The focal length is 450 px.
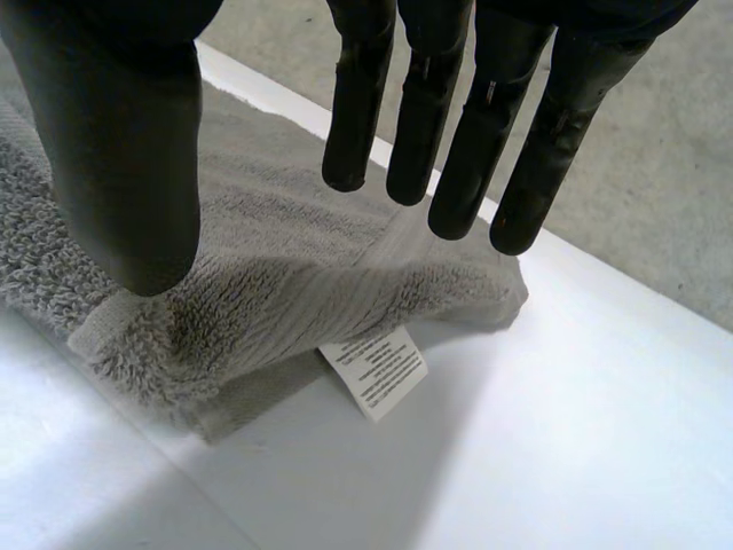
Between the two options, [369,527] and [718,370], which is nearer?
[369,527]

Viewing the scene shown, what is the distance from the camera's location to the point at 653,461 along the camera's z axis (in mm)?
215

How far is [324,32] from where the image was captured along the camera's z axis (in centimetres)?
65.5

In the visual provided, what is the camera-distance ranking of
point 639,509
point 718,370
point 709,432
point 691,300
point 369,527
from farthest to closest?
point 691,300, point 718,370, point 709,432, point 639,509, point 369,527

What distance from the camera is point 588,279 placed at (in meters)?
0.467

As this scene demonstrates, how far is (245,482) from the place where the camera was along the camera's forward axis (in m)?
0.128

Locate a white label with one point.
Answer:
(375, 369)

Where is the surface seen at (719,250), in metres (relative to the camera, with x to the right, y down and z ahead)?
(0.397, -0.023, 0.496)

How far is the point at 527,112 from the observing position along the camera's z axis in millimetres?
552

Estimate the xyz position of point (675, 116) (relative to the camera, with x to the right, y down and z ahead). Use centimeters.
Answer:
(34.0, -16.9, 48.6)

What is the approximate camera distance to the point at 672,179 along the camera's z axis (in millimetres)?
501

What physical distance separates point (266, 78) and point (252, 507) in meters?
0.691

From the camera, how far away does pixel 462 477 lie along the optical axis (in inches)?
6.36

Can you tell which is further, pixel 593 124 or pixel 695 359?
pixel 593 124

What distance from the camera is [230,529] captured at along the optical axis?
11.5 cm

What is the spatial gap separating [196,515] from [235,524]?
0.010 m

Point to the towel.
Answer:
(288, 264)

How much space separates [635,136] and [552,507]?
481 millimetres

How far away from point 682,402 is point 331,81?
0.586 meters
